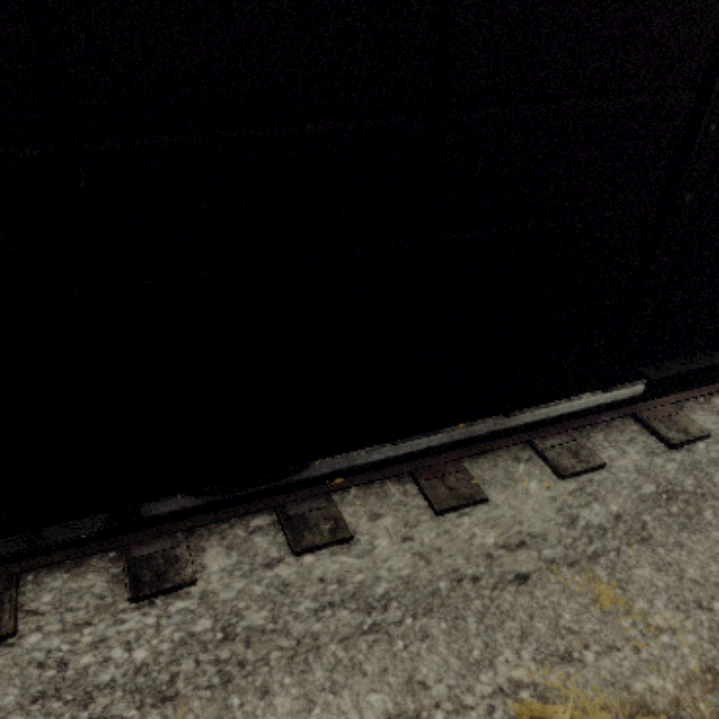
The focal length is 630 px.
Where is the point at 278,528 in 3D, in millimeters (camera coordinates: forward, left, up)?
(4223, 562, -1140)

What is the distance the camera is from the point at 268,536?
4.16 m

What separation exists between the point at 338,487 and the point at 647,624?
82.3 inches

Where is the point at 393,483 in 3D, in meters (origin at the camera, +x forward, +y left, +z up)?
(4.63, -0.23, -0.90)

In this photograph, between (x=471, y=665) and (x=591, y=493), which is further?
(x=591, y=493)

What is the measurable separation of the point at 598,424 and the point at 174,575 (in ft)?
11.6

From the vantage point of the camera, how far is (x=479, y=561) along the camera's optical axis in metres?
4.21

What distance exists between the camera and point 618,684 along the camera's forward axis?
12.2 ft

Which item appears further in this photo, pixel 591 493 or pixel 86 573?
pixel 591 493

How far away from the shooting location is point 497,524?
14.5 ft

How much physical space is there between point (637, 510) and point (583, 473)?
43cm

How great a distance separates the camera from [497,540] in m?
4.32

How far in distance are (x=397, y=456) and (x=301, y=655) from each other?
149cm

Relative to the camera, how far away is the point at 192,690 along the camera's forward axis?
11.3ft

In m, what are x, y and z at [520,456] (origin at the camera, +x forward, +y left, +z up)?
(4.97, -1.23, -0.74)

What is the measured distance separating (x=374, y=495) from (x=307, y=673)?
130 cm

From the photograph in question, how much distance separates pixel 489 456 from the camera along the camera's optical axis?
4.94 meters

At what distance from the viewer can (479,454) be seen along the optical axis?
487 cm

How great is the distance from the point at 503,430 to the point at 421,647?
1760mm

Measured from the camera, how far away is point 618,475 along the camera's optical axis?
486 cm
